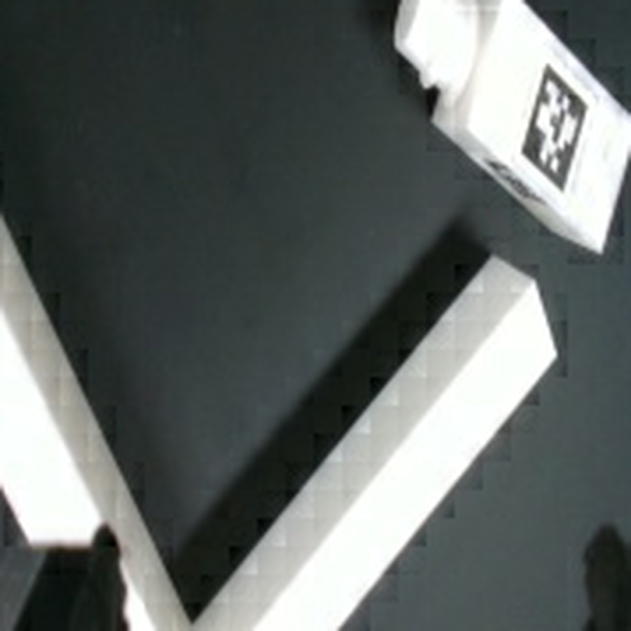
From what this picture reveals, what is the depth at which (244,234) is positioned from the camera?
8.21 inches

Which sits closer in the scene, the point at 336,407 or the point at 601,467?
the point at 336,407

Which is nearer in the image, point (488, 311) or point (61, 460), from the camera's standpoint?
point (61, 460)

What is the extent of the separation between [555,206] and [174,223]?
0.452 ft

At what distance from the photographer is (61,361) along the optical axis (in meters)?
0.20

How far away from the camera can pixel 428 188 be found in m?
0.22

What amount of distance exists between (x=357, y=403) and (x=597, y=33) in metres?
0.13

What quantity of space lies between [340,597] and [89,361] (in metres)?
0.10

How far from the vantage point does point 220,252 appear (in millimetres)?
207

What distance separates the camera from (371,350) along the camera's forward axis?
0.23 m

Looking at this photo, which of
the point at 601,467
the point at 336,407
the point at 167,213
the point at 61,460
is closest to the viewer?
the point at 61,460

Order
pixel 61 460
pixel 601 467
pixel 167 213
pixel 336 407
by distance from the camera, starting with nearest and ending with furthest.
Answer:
pixel 61 460 < pixel 167 213 < pixel 336 407 < pixel 601 467

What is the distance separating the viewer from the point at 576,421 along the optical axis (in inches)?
9.93

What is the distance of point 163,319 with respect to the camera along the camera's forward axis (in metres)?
0.21

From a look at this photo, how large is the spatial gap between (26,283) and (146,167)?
0.04 m

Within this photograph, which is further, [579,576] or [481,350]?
[579,576]

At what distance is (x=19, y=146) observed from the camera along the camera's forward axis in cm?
18.7

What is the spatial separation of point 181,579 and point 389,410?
0.09 meters

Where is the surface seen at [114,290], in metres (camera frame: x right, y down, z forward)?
(-0.072, -0.005, 0.200)

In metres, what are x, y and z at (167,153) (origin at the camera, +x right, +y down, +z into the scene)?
(-0.053, -0.033, 0.198)

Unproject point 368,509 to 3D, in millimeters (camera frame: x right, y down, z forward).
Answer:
(19, 40, 205)

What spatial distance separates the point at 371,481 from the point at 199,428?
0.07 m

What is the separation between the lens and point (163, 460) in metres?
0.21
